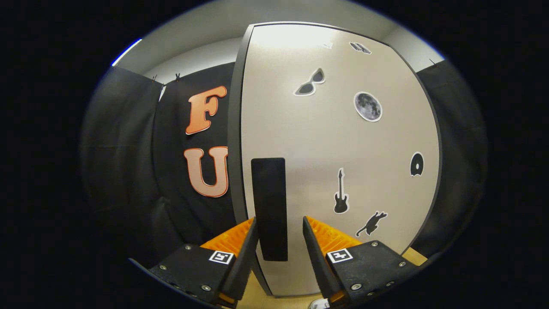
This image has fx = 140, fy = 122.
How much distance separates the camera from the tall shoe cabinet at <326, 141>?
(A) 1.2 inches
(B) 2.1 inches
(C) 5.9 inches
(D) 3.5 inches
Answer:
(C)
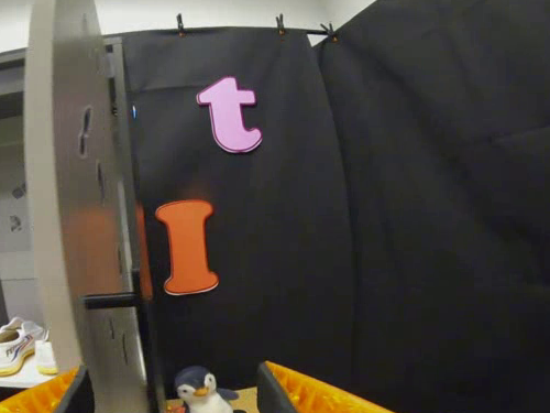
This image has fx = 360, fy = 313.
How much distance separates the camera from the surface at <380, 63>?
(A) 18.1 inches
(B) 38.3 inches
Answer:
(B)
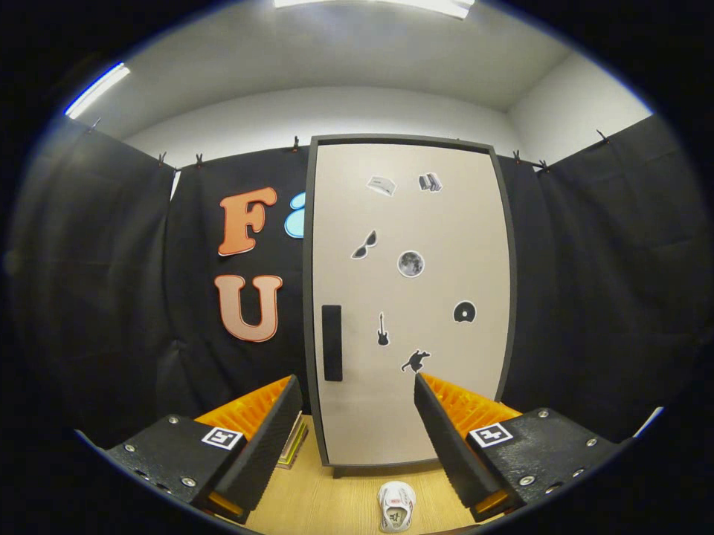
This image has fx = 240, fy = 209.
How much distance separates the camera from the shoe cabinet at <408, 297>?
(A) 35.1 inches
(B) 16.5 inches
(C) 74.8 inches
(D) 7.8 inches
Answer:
(B)
